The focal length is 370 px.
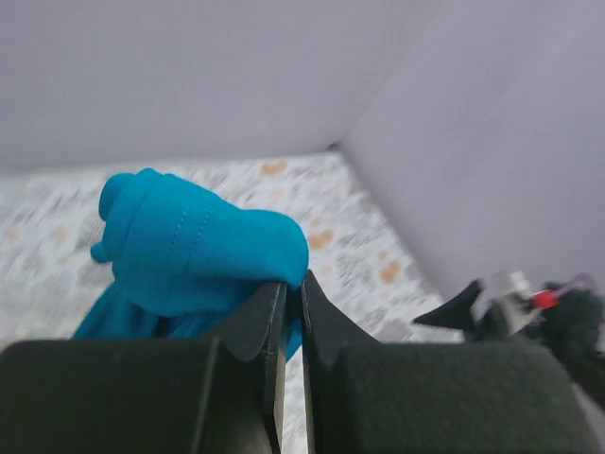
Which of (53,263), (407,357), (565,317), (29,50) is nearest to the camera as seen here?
(407,357)

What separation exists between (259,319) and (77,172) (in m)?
0.651

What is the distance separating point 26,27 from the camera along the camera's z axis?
0.435 m

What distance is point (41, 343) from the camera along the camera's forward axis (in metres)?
0.033

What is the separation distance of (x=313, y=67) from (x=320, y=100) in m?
0.109

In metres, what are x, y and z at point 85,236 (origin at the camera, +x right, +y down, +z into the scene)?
(-0.321, 0.010, 0.563)

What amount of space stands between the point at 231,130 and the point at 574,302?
649 mm

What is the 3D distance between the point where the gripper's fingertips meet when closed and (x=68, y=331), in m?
0.458

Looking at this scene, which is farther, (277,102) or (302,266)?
(277,102)

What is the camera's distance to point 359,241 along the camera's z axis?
83.6 cm

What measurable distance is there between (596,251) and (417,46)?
0.546m

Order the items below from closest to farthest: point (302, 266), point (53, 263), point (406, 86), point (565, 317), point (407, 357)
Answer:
point (407, 357)
point (302, 266)
point (565, 317)
point (53, 263)
point (406, 86)

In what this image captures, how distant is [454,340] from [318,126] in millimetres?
584

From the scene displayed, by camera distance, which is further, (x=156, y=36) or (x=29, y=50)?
(x=156, y=36)

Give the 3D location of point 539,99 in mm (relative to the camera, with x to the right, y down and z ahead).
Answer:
(449, -240, 673)

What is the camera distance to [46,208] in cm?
56.1

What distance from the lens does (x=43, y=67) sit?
479 millimetres

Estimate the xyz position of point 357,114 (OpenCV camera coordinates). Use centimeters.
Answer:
(16.3, -30.1, 96.5)

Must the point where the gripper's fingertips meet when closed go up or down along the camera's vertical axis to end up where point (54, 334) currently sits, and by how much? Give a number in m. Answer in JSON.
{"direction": "down", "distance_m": 0.116}

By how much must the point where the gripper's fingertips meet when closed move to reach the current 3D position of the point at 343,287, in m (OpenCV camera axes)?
(0.098, 0.094, 0.587)

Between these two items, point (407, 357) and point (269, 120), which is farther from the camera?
point (269, 120)

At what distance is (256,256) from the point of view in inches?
4.72

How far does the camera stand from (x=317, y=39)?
680 mm

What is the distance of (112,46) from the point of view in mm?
503

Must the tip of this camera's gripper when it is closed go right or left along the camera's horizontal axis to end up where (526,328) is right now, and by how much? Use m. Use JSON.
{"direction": "right", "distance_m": 0.317}

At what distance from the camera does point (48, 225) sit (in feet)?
1.798

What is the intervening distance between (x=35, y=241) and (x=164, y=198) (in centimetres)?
51.9
